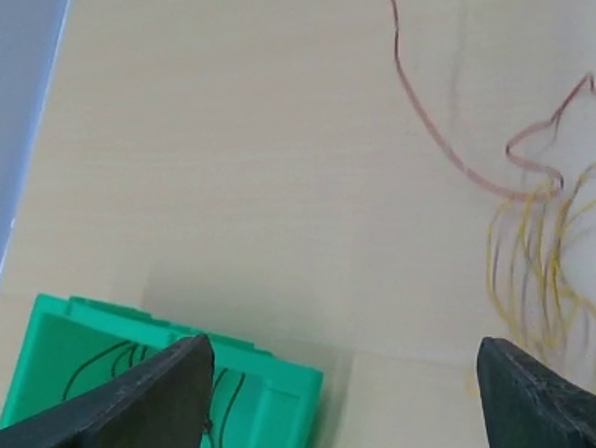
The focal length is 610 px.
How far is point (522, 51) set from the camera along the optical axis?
12.57 inches

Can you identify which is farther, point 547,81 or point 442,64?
point 442,64

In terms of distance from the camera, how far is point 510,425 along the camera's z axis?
11.6 centimetres

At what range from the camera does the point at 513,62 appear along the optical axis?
321 mm

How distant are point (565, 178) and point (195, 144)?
26.9 cm

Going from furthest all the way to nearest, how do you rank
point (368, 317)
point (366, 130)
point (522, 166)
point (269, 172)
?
point (269, 172) > point (366, 130) > point (368, 317) > point (522, 166)

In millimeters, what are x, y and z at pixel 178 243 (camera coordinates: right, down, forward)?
(-83, 14, 438)

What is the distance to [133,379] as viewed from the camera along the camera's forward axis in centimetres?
11.4

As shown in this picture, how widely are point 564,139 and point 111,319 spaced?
0.825 ft

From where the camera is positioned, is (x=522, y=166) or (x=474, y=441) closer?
(x=474, y=441)

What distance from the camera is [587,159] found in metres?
0.281

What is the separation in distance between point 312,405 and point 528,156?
0.549 feet

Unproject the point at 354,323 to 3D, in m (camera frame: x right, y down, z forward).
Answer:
(0.031, 0.056, 0.333)

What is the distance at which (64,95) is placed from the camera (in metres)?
0.588

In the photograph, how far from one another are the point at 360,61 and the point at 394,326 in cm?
17.0

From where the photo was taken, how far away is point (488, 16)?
338 mm

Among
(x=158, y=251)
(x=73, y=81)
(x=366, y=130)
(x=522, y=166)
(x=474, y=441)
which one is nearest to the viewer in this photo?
(x=474, y=441)

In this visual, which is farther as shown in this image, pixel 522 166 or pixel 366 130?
pixel 366 130

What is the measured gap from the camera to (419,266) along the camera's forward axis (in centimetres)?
31.9

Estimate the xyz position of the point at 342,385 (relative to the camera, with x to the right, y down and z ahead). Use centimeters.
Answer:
(2.4, 8.9, 32.6)

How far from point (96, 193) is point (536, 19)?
35.9 cm

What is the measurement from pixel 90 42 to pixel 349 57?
298 mm

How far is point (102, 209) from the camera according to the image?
0.503 m
